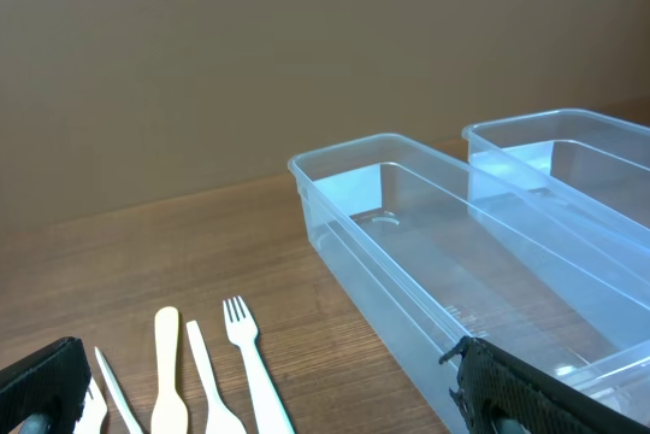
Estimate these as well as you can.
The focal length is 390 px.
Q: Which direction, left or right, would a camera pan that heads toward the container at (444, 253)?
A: right
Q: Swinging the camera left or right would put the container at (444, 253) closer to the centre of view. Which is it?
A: right
